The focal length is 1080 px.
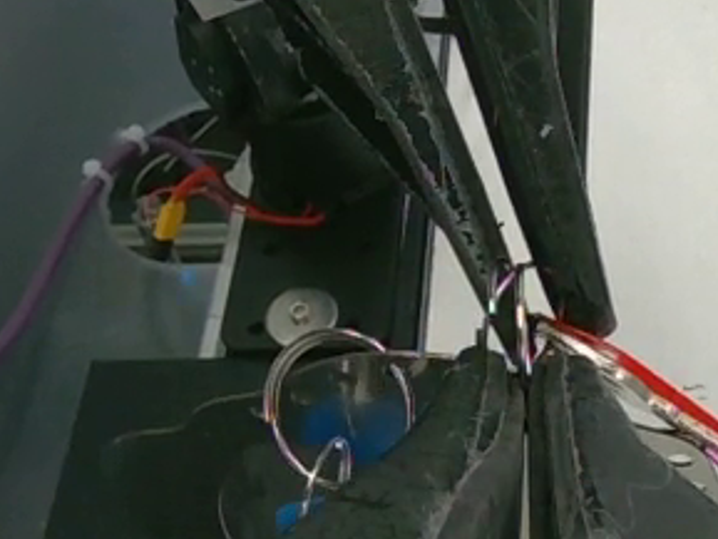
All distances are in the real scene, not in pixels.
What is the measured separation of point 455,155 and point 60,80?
46.5 cm

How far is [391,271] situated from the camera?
0.461 metres

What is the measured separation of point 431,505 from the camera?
0.091m

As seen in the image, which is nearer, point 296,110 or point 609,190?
point 296,110

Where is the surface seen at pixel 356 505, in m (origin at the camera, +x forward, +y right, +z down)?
(0.092, 0.000, 0.020)

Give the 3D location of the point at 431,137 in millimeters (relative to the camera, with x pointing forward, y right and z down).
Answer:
(147, 10, -18)

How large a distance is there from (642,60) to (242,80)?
0.218m

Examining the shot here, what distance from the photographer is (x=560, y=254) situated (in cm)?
14.9

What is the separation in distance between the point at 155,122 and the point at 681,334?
276 mm

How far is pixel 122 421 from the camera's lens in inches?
17.68

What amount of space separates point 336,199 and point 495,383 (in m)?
0.350

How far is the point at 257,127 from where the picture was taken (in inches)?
17.40

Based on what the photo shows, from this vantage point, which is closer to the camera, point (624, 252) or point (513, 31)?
point (513, 31)

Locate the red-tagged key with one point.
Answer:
(667, 391)

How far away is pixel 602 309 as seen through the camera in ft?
0.500

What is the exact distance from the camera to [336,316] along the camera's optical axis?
17.91 inches

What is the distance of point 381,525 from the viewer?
3.43 inches

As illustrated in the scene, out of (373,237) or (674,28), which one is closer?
(373,237)
